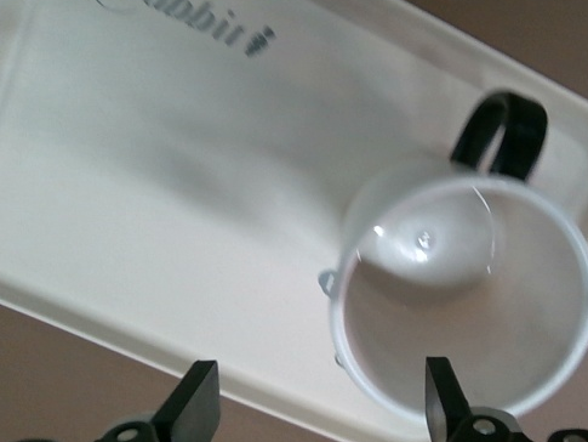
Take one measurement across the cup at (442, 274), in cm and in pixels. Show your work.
True size ≈ 9.1 cm
Endpoints: (328, 312), (578, 230)
Size in the image = sqrt((578 - 328)^2 + (312 - 230)^2) = 263 px
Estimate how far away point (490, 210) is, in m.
0.24
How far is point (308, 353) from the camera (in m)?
0.26
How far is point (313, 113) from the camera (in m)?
0.23
